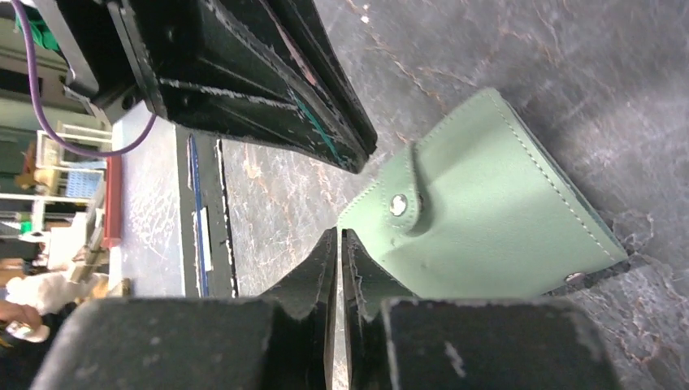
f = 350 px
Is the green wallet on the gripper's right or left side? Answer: right
